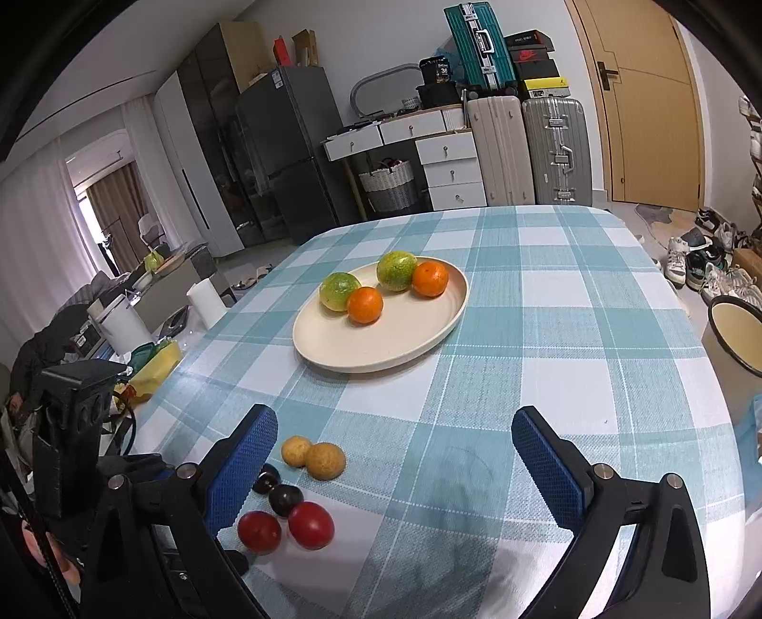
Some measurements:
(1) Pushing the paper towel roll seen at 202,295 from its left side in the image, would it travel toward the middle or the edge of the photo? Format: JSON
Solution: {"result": "the middle"}
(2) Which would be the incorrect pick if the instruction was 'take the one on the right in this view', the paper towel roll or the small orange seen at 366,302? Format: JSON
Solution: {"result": "the paper towel roll"}
